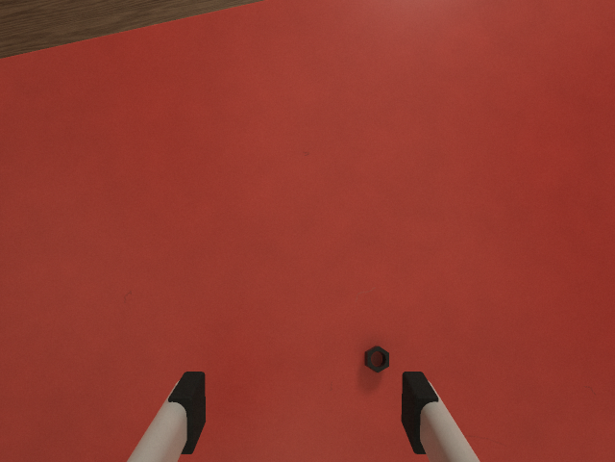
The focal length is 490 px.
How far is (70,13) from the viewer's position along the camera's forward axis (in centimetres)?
97.5

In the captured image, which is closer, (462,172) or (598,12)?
(462,172)

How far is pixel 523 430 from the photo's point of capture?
0.945 feet

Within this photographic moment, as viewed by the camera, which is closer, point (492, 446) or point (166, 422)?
point (166, 422)

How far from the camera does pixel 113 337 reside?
266mm

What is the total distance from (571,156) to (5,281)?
360 mm

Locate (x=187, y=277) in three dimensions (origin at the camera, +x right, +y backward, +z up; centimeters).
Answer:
(-6.8, -27.9, -2.7)

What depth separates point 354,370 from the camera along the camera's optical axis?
281 mm

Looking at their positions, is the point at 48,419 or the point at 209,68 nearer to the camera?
the point at 48,419

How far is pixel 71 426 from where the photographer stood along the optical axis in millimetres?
254

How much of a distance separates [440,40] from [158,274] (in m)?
0.244

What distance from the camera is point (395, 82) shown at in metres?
0.326

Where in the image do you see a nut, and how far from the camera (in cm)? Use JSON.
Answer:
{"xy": [384, 359], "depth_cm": 28.1}

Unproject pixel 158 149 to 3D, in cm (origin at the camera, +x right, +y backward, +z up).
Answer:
(-9.0, -29.2, 4.9)

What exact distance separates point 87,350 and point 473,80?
29.6cm

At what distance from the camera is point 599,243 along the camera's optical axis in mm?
322

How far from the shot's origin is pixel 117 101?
29.5cm

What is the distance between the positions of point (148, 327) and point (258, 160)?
117mm
